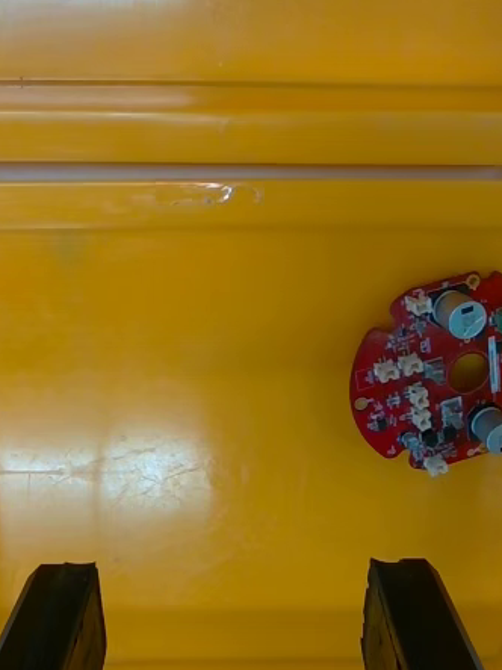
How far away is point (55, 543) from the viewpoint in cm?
31.1

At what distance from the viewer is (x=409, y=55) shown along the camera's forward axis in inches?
8.51

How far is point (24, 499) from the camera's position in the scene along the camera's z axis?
0.979 feet

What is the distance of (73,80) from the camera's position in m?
0.217

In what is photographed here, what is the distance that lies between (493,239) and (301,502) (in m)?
0.154

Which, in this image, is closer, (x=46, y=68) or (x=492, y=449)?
(x=46, y=68)

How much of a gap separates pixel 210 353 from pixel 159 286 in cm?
3.8

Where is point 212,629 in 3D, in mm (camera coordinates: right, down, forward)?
(-22, 163, 337)

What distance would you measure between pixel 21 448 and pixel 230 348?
114 millimetres

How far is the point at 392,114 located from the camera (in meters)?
0.165

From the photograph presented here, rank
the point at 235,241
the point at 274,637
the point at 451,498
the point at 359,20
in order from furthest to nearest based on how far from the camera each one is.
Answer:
1. the point at 274,637
2. the point at 451,498
3. the point at 235,241
4. the point at 359,20

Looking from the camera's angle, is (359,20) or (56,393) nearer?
(359,20)

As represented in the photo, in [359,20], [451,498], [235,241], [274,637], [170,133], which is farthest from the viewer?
[274,637]

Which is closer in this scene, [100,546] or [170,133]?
[170,133]

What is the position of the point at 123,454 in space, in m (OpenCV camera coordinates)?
(-0.061, 0.057, 0.287)

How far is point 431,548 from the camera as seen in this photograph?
0.317m

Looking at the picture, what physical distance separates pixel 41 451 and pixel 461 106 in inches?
9.20

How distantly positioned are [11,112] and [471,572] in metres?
0.310

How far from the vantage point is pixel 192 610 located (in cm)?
33.1

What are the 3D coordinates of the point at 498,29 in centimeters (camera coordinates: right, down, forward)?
(9.1, -11.3, 21.3)

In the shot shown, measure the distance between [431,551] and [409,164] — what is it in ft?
0.736

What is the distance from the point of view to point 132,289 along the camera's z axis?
0.252 m

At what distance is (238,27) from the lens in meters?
0.211
